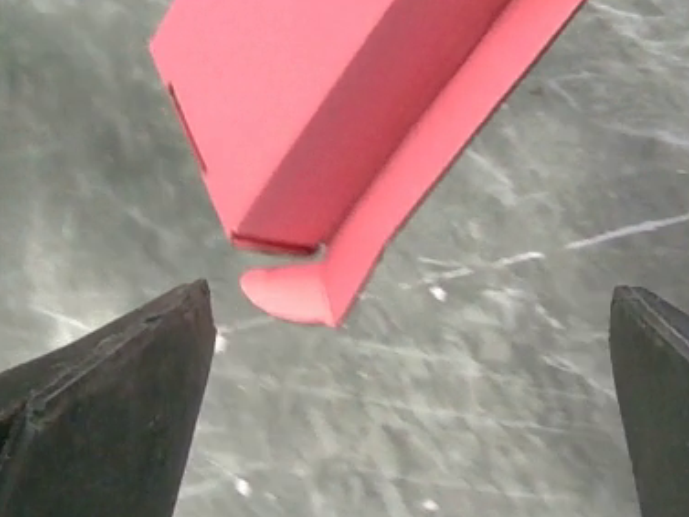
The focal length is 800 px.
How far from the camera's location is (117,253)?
1.560ft

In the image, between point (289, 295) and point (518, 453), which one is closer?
point (289, 295)

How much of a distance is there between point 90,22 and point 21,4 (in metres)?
0.054

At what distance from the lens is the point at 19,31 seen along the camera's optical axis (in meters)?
0.545

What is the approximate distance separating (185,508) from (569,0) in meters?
0.344

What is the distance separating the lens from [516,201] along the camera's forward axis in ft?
1.494

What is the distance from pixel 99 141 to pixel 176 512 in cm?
22.7

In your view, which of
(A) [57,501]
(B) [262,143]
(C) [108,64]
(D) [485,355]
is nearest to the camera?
(A) [57,501]

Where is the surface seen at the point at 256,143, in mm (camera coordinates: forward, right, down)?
(184, -20, -27)

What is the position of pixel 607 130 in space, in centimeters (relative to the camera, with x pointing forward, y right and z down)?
(46.5, 16.1, -7.8)

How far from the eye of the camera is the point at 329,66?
16.7 cm

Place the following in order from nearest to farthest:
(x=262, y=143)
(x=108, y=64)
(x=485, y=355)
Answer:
(x=262, y=143) < (x=485, y=355) < (x=108, y=64)

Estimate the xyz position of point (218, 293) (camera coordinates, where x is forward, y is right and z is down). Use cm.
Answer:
(45.9, -6.9, 1.9)

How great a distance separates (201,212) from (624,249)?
0.246 m

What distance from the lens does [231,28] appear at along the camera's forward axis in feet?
0.652

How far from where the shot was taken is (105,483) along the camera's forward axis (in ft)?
0.361

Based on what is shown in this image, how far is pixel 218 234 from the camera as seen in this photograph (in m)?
0.473

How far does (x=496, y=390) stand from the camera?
41.8 cm

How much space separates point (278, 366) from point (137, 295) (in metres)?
0.092

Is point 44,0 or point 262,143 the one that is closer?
point 262,143

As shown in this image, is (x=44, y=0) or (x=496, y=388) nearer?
(x=496, y=388)

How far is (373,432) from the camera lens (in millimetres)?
419

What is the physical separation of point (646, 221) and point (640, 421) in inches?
13.52
